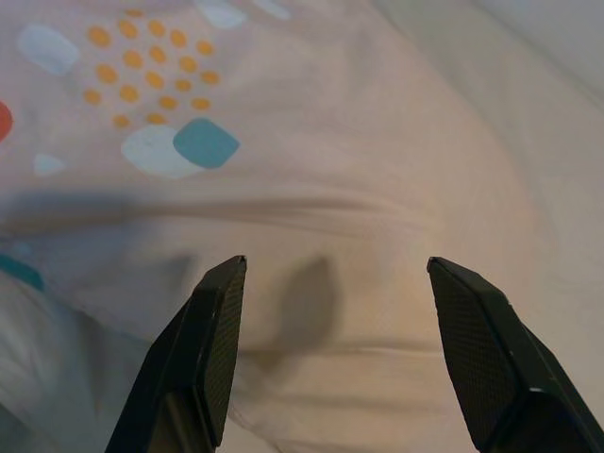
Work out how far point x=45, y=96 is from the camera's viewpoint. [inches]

~6.5 inches

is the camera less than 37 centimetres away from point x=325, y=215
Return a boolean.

true

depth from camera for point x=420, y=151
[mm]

~196 millimetres

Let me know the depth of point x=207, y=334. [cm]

~7.7 centimetres

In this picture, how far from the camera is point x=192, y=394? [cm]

~6.8 centimetres

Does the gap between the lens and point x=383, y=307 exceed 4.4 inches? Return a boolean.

true

